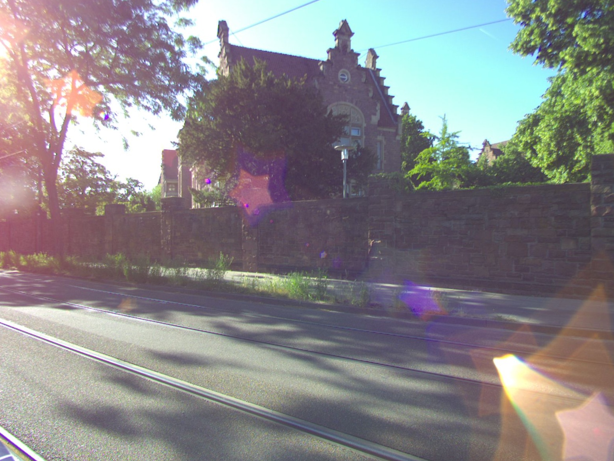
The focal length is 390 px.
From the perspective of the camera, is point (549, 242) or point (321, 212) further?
point (321, 212)

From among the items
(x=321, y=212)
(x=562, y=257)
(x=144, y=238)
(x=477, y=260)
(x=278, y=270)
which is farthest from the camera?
(x=144, y=238)

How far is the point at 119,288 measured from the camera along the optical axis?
11153 millimetres

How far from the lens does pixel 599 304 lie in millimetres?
7595

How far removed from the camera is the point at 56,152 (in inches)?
562

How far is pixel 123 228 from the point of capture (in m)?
18.2

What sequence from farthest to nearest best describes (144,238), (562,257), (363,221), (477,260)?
(144,238) > (363,221) > (477,260) > (562,257)

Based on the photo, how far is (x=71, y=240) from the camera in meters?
21.4

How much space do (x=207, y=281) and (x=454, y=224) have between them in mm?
6326

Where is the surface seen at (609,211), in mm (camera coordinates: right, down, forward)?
(5774, -358, 7882)

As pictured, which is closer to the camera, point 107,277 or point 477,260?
point 477,260

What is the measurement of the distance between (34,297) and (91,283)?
8.69 ft

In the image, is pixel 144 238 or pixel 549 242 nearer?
pixel 549 242

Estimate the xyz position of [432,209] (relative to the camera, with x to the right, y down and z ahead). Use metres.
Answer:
(3.08, -0.50, 9.90)

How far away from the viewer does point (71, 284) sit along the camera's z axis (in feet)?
39.8

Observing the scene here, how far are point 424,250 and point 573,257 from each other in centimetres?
300

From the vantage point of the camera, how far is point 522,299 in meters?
8.17

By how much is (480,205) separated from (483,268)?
139cm

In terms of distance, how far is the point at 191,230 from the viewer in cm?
1520

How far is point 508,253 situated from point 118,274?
435 inches

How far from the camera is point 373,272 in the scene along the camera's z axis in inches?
421

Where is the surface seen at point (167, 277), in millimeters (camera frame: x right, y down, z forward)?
(-3975, 1320, 11066)

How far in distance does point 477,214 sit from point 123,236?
603 inches
